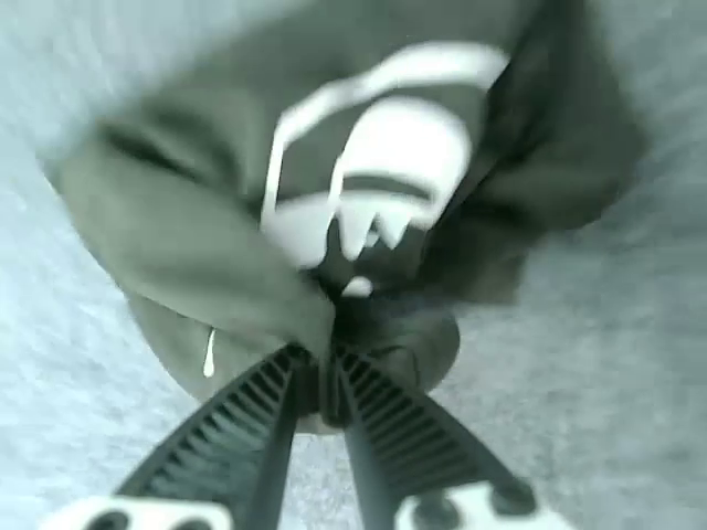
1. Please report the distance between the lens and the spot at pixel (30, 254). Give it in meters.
Roughly 0.249 m from the viewpoint.
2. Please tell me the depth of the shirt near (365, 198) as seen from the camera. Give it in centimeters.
15.4 cm from the camera.
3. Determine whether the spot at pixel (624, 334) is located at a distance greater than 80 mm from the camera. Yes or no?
yes
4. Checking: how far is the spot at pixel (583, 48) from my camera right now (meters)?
That's 0.170 m.
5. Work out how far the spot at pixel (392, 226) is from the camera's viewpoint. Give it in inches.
The spot at pixel (392, 226) sits about 6.1 in away.
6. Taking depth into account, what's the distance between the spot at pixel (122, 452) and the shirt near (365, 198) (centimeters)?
Around 18.4 cm, point to point.
